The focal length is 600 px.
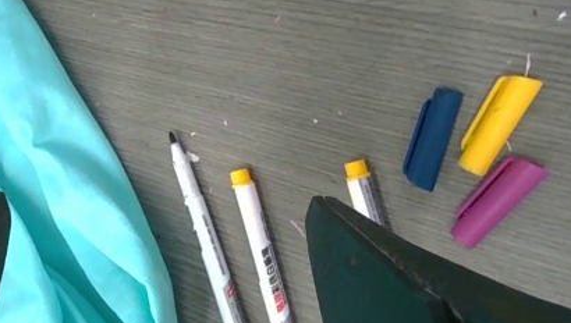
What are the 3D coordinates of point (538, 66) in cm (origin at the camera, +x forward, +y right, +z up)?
(25.4, 9.5, 3.7)

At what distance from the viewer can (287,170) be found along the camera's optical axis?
0.289 metres

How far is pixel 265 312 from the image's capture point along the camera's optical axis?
0.298 m

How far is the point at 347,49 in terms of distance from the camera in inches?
10.86

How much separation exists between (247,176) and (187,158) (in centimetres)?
3.5

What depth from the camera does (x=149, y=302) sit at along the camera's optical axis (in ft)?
0.892

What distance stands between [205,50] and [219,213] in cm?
8.1

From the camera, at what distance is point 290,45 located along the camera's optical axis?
28.3cm

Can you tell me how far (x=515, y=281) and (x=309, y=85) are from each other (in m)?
0.116

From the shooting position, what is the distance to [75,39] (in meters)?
0.321

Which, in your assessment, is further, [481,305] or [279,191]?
[279,191]

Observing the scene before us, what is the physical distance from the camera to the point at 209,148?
30.0 centimetres

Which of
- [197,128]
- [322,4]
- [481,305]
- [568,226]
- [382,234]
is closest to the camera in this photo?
[481,305]

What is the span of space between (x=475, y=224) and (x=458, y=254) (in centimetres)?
1.8

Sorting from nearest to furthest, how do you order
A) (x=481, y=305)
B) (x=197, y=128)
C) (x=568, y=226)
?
(x=481, y=305), (x=568, y=226), (x=197, y=128)

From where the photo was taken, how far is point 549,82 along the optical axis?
25.3cm

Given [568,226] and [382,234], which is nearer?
[382,234]

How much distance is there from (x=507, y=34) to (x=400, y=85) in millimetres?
44

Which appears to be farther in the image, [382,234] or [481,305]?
[382,234]

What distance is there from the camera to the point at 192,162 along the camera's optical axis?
0.997 feet

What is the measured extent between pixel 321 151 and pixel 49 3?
0.178 metres

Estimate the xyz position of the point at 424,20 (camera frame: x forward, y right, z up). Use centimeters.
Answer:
(26.5, 5.6, 6.0)

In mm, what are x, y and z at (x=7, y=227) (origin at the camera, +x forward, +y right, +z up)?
(144, -70, -17)
